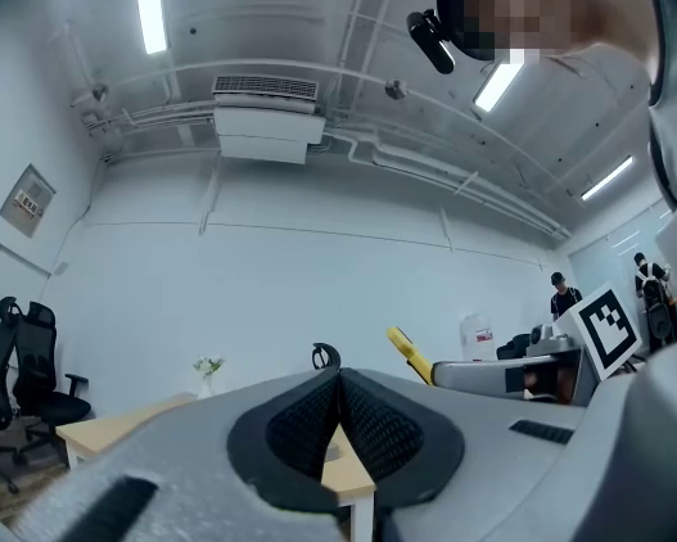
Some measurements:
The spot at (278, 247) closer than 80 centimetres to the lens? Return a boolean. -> false
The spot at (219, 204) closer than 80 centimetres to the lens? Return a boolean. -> false
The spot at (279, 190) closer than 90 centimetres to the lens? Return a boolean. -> false
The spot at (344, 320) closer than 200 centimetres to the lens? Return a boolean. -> true
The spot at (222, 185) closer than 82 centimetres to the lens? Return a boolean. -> false
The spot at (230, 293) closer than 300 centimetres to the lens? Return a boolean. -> true
